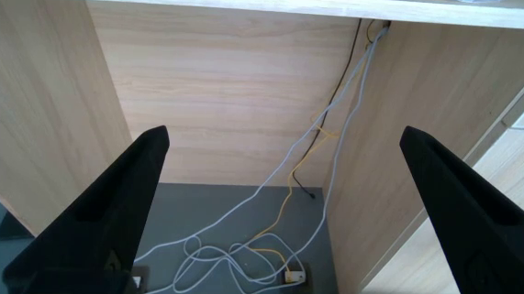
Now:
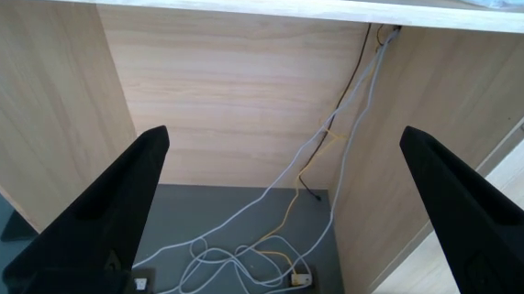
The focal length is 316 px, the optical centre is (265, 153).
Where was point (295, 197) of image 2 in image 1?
[289, 195]
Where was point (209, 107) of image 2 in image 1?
[202, 105]
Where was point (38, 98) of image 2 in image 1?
[26, 96]
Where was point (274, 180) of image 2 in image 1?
[267, 178]
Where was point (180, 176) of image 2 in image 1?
[174, 174]
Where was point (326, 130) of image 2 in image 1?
[318, 128]
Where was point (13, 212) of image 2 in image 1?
[6, 213]
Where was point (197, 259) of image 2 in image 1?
[191, 257]
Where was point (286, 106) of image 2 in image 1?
[278, 104]
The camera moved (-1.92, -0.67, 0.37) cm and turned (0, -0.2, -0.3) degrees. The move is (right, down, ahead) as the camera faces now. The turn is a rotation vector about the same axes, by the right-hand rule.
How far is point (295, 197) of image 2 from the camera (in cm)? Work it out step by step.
In image 1: (289, 195)
Lens distortion: small
With the camera's turn undone = (289, 195) rotated by (0, 0.2, 0.3) degrees = (290, 195)
Parallax in x = 290 - 295 = -5 px, too small to triangulate
Depth ≈ 121.9 cm
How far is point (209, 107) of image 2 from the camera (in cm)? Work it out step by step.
In image 1: (202, 105)
Lens distortion: small
With the camera's turn undone = (202, 105) rotated by (0, 0.2, 0.3) degrees = (203, 105)
Parallax in x = 203 - 209 = -6 px, too small to triangulate
Depth ≈ 96.5 cm
